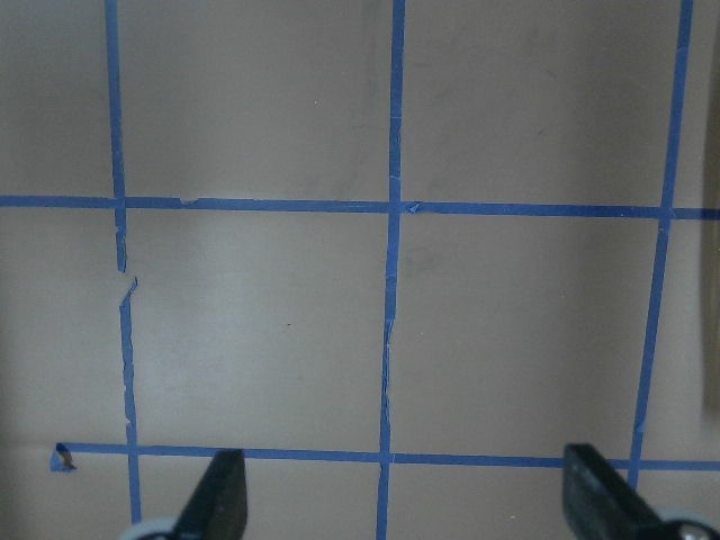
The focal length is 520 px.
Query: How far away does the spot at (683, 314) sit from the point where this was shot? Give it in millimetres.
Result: Estimated at 472 millimetres.
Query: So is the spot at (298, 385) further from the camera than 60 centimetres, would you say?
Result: No
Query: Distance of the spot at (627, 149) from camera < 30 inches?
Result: Yes
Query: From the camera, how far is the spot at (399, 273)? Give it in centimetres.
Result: 47.1 centimetres from the camera.
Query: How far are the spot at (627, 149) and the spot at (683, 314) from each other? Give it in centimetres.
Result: ~15.9 centimetres
